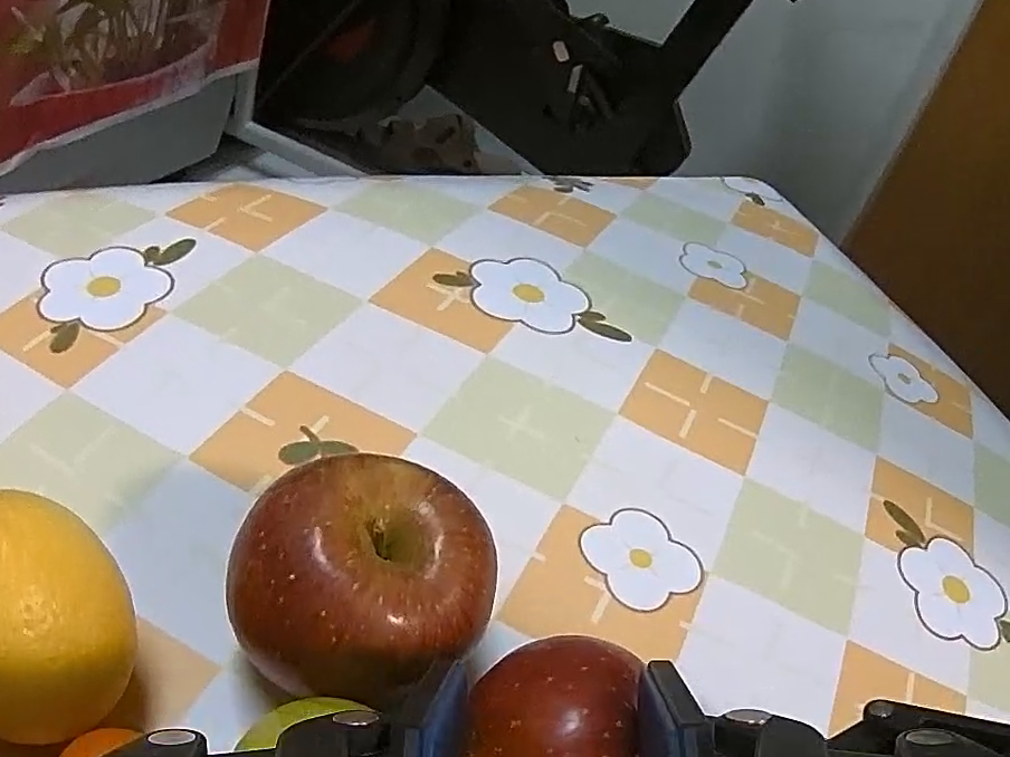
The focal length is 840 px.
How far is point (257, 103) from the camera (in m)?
1.186
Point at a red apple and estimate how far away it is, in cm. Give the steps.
Position in the image: (362, 564)
Edge pixels: (232, 550), (491, 602)
Size in the image = sqrt((491 - 232)^2 + (602 - 550)^2) = 264 px
True size ≈ 6.1 cm
Depth = focal length * true size / size in the image = 840 * 6.1 / 264 = 19.4 cm
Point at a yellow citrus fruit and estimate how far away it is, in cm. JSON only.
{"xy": [20, 614], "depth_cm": 14.5}
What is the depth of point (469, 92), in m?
1.128
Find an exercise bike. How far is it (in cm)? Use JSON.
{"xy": [374, 19], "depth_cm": 106.7}
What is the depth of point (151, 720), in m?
0.188
